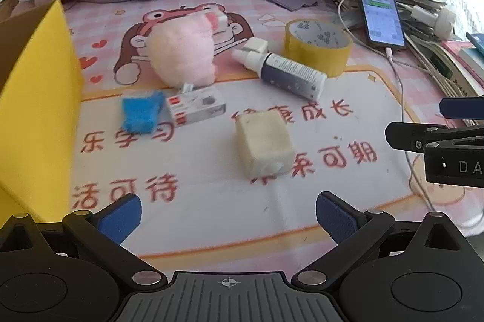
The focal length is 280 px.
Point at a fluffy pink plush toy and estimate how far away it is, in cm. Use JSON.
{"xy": [180, 45], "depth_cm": 26.8}
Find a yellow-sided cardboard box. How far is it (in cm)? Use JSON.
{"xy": [3, 91], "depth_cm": 14.2}
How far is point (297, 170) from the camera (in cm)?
25.1
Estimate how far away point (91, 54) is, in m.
0.371
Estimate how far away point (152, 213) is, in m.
0.219
